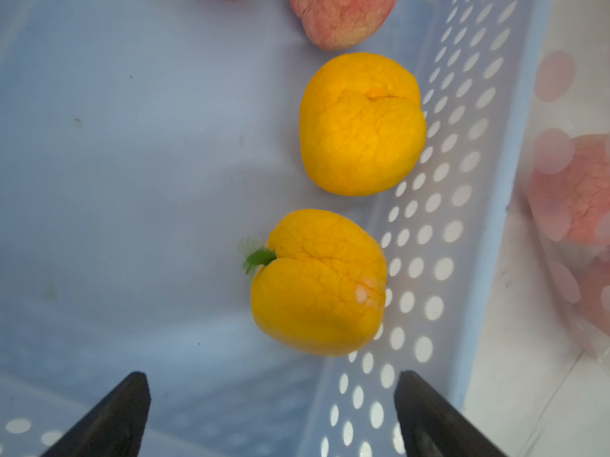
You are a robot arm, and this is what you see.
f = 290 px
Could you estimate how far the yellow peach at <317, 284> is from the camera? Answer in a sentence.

Seen from the camera, the yellow peach at <317, 284> lies at a depth of 4.4 in.

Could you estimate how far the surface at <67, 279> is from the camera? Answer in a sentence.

Seen from the camera, the surface at <67, 279> lies at a depth of 5.4 in.

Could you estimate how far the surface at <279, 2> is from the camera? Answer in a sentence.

Seen from the camera, the surface at <279, 2> lies at a depth of 7.3 in.

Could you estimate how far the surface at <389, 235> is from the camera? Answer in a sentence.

Seen from the camera, the surface at <389, 235> lies at a depth of 6.5 in.

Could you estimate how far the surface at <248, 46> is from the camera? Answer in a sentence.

Seen from the camera, the surface at <248, 46> lies at a depth of 6.9 in.

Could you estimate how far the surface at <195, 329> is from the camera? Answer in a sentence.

Seen from the camera, the surface at <195, 329> lies at a depth of 5.9 in.

